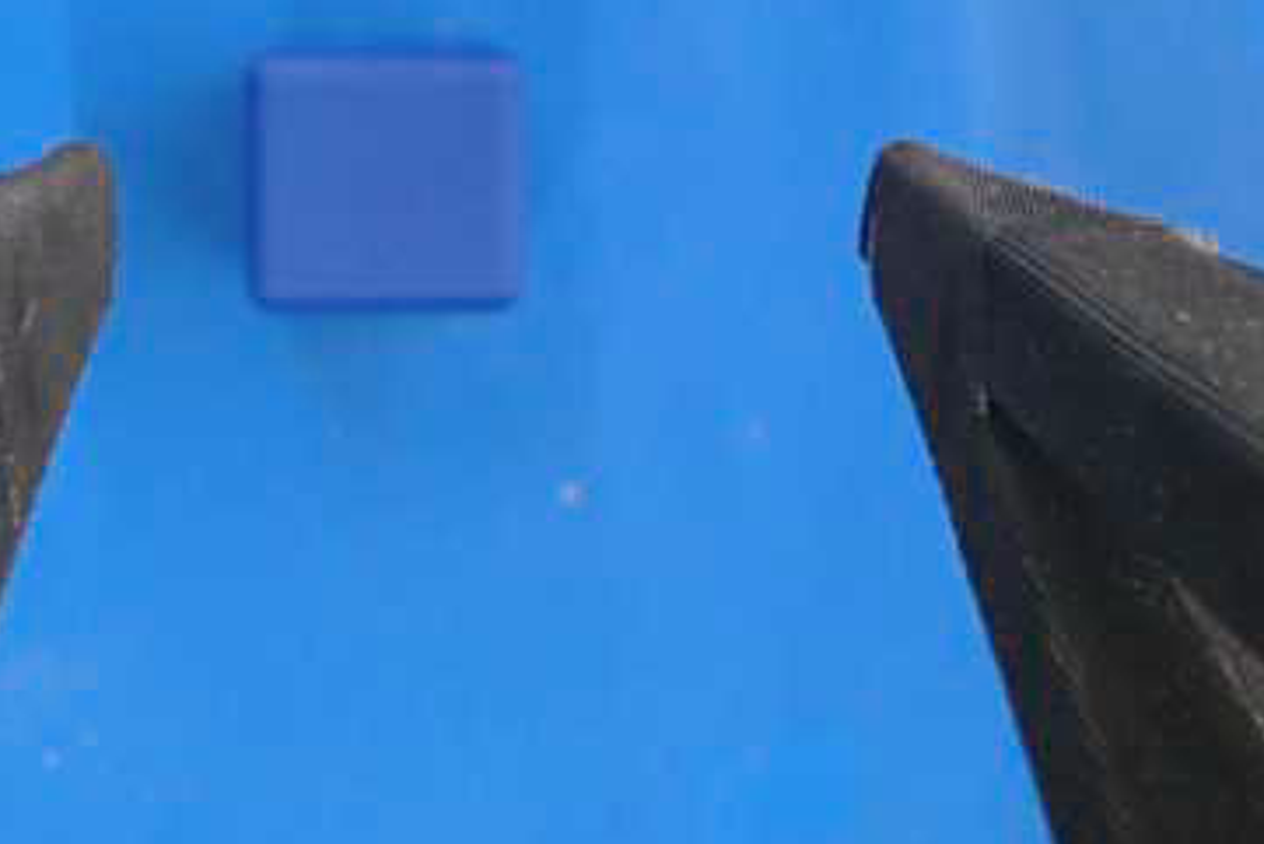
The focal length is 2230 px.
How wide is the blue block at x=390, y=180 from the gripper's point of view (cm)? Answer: roughly 3.8 cm
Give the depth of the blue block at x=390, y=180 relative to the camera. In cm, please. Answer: roughly 30.7 cm
